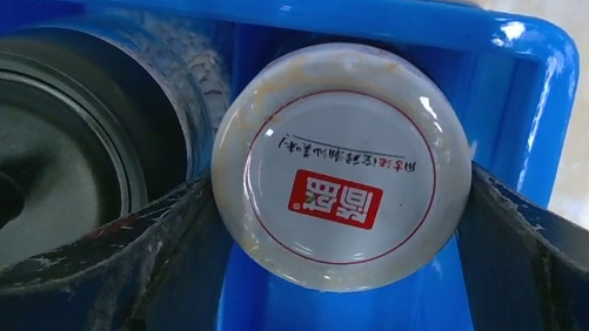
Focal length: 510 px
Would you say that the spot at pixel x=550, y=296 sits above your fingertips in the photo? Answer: no
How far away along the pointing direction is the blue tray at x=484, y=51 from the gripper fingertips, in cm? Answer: 0.9 cm
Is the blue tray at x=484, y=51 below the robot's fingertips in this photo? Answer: no
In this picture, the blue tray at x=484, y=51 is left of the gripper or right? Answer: right
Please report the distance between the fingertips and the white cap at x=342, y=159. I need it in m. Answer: 0.033 m
